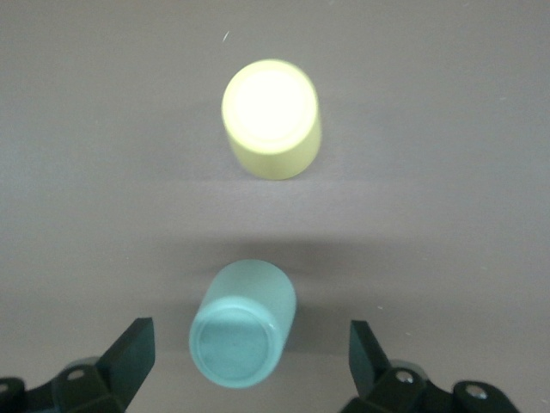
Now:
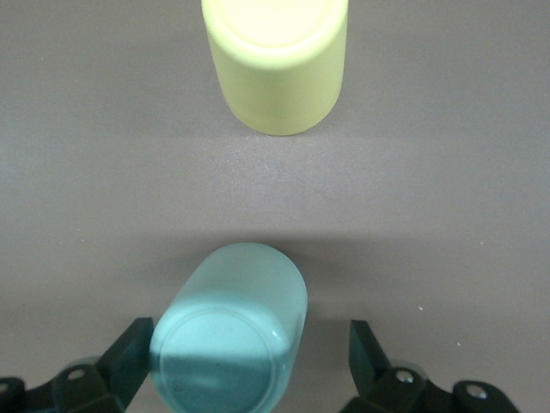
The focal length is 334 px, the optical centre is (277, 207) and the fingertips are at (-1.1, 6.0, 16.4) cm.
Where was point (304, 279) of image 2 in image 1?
[293, 285]
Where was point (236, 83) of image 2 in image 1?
[244, 156]
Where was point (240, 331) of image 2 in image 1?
[249, 323]
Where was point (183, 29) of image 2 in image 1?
[201, 100]
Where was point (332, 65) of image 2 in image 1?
[310, 145]
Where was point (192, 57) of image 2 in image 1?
[209, 121]
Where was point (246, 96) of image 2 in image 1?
[251, 162]
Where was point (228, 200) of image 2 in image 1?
[237, 222]
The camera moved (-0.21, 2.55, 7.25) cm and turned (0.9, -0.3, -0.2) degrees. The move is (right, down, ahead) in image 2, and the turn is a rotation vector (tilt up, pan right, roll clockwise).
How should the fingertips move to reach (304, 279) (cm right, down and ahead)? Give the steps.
In image 1: (293, 285)
Lens distortion: small
Without the rotation = (293, 285) rotated by (-0.9, 0.3, 0.2) degrees = (295, 291)
Disparity in y = 291 - 279 = 12 px
Pixels from centre = 291 - 207 = 84 px
Depth = (focal length × move down - pixels from centre × move ahead) / disparity = (334 × 2.55 - 84 × 7.25) / 12 = (851.7 - 609) / 12 = 242.7 / 12 = 20.2 cm
Right of the camera = (x - centre x) × depth / focal length = (304 - 277) × 20.2 / 334 = 1.6 cm
Down from the camera = (y - centre y) × depth / focal length = (279 - 207) × 20.2 / 334 = 4.4 cm
From the fingertips = (right, down, depth) - fingertips = (1.6, 4.4, 20.2) - (-1.1, 6.0, 16.4) = (2.7, -1.6, 3.8) cm
Between the fingers? no
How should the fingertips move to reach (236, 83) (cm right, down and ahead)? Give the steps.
In image 1: (244, 156)
Lens distortion: small
Without the rotation = (244, 156) rotated by (-0.9, 0.3, 0.2) degrees = (246, 161)
Disparity in y = 161 - 83 = 78 px
Pixels from centre = 161 - 207 = -46 px
Depth = (focal length × move down - pixels from centre × move ahead) / disparity = (334 × 2.55 - (-46) × 7.25) / 78 = (851.7 - (-333.5)) / 78 = 1185.2 / 78 = 15.2 cm
Right of the camera = (x - centre x) × depth / focal length = (236 - 277) × 15.2 / 334 = -1.9 cm
Down from the camera = (y - centre y) × depth / focal length = (83 - 207) × 15.2 / 334 = -5.6 cm
From the fingertips = (right, down, depth) - fingertips = (-1.9, -5.6, 15.2) - (-1.1, 6.0, 16.4) = (-0.8, -11.6, -1.2) cm
Between the fingers? no
